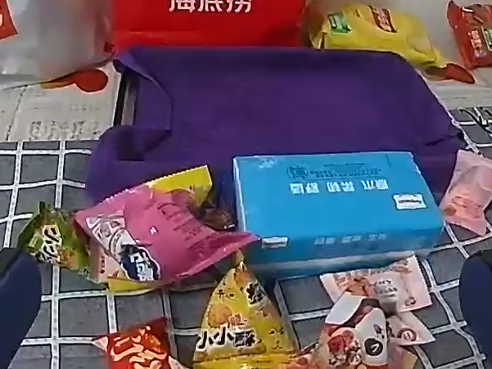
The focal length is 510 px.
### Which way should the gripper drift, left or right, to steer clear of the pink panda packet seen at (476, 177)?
left

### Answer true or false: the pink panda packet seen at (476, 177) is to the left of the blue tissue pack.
false

